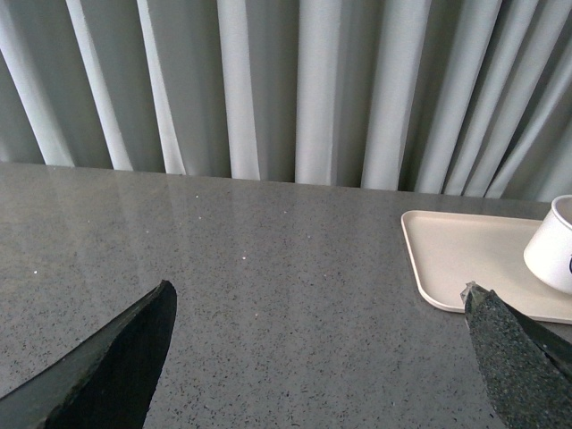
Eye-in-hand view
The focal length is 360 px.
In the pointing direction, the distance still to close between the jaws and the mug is 26.5 cm.
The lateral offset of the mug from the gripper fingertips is 30.3 cm right.
